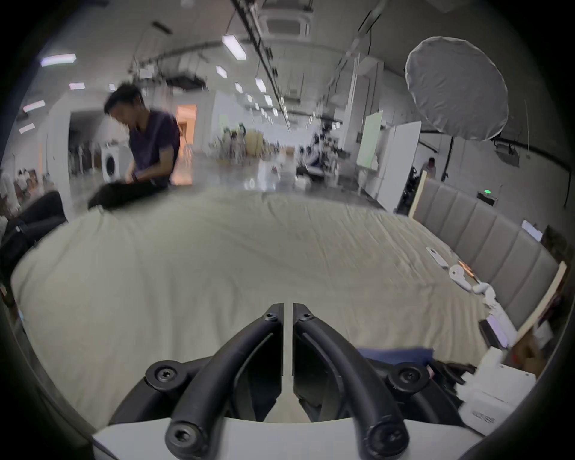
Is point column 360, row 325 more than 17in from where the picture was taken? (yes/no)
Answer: No
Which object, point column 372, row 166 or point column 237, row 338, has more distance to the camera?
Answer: point column 372, row 166
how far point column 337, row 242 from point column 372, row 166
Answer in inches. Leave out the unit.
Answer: 140.6
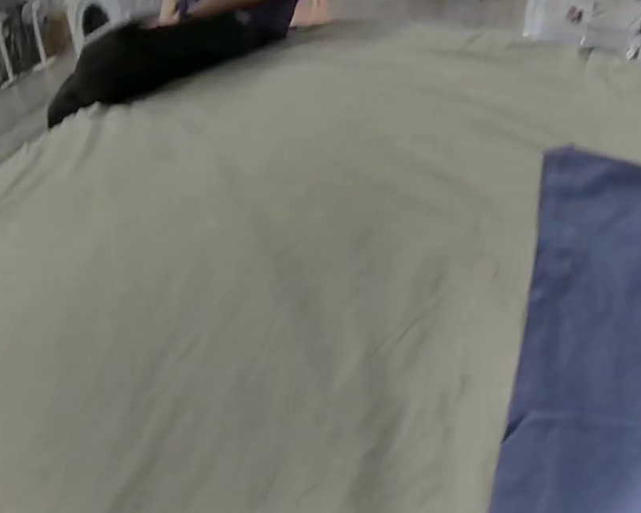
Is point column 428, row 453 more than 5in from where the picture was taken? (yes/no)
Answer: Yes
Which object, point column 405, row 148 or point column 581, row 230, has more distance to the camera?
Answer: point column 405, row 148
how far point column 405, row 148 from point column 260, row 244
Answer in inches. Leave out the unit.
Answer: 6.5
